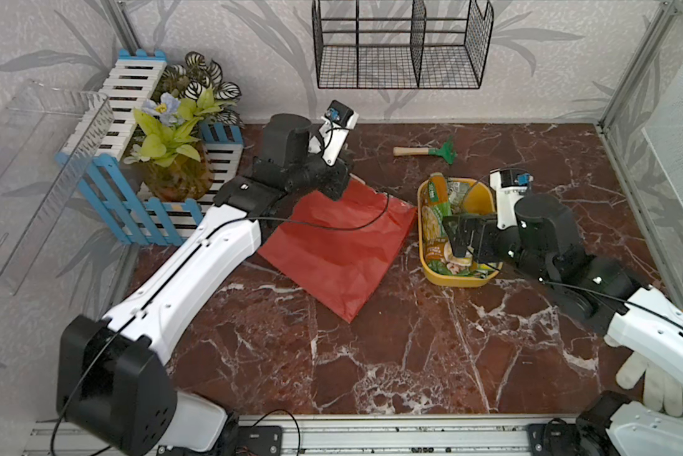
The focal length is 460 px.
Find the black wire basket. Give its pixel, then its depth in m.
(367, 34), 1.062 m
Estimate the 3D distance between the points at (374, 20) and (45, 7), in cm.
63.4
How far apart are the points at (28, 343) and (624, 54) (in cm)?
136.6
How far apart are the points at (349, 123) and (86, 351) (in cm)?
43.4
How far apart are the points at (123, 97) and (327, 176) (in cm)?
46.5
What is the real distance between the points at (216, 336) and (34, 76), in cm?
55.9
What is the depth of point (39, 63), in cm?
80.3
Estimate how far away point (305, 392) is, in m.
0.813
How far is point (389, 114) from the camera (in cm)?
126.4
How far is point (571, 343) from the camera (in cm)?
86.7
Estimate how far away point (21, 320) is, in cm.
75.4
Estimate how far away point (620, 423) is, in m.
0.629
